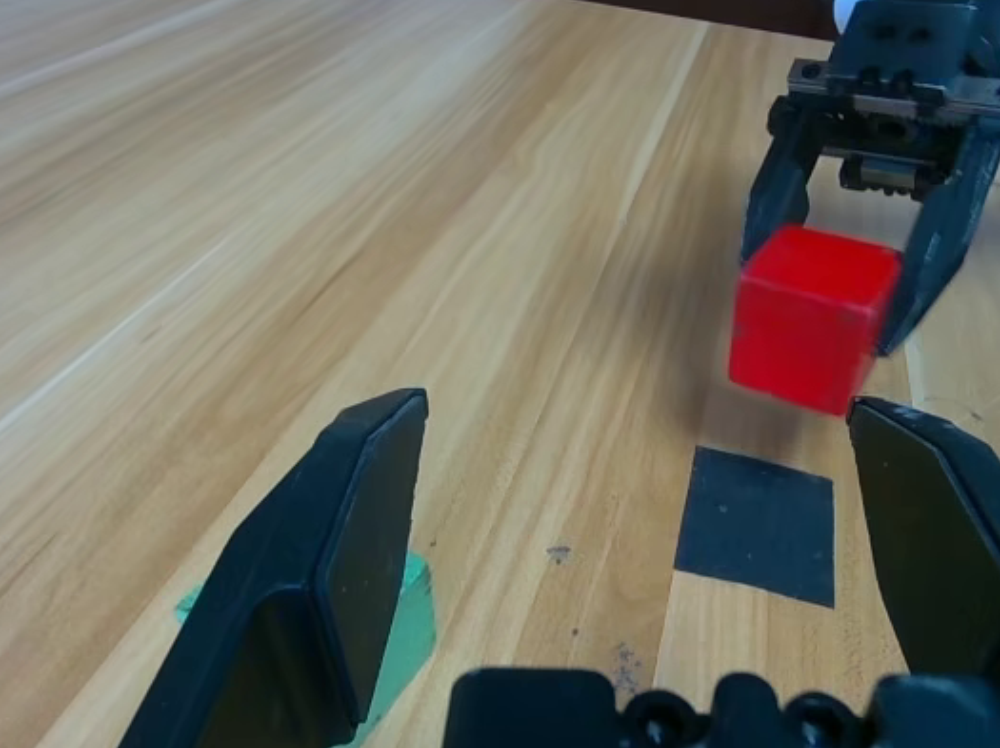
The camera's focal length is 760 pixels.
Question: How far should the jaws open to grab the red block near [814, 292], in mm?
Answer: Approximately 40 mm

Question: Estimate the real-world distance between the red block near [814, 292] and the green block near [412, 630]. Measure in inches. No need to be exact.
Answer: Approximately 5 in

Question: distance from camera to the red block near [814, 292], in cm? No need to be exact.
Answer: Approximately 21 cm

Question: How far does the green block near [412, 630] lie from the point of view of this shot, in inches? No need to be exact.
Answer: Approximately 7 in

